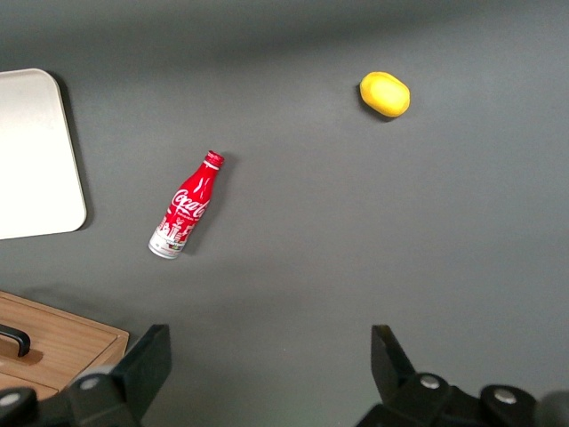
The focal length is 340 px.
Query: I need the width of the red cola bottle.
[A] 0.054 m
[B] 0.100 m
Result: [A] 0.054 m
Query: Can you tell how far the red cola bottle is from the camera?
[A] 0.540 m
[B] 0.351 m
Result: [A] 0.540 m
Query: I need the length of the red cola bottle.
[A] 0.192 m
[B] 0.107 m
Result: [A] 0.192 m
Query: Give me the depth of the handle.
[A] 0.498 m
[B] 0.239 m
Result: [A] 0.498 m
